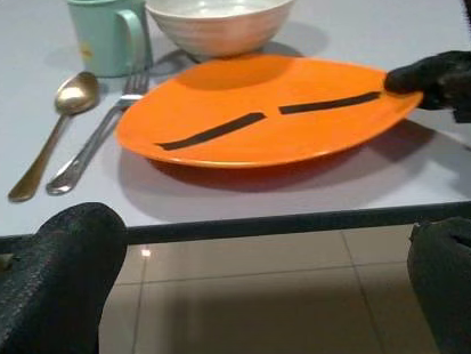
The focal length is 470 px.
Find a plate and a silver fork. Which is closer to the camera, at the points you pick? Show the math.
Plate: at (253, 111), depth: about 38.1 cm
Silver fork: at (66, 177), depth: about 33.5 cm
Comparison: 33.5 < 38.1
Closer: silver fork
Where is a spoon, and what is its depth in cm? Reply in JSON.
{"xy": [79, 94], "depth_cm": 41.6}
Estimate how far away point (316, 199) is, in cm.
30.0
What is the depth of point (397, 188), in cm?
29.9
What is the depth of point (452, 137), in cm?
33.6
